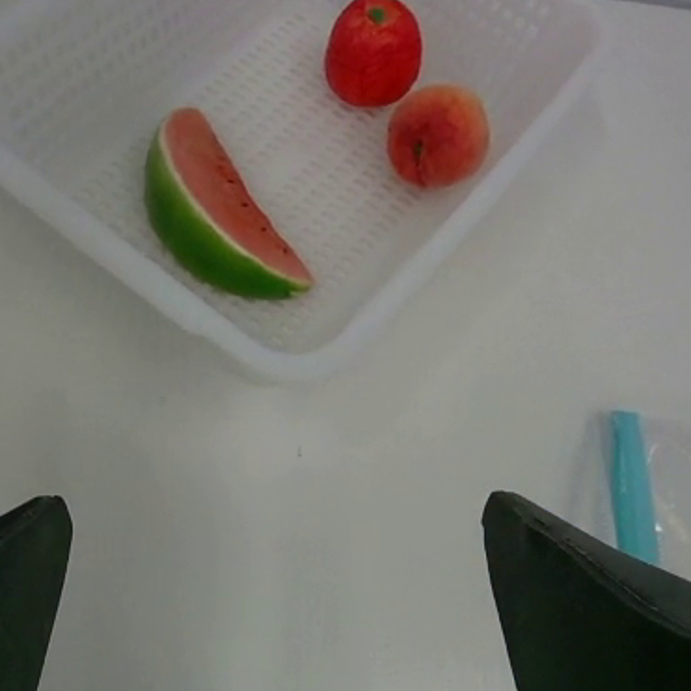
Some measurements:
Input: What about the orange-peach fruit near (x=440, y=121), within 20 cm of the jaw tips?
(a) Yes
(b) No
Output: b
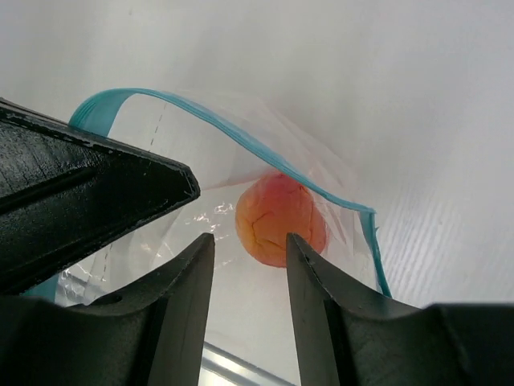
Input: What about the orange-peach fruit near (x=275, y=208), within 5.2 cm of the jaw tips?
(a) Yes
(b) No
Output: b
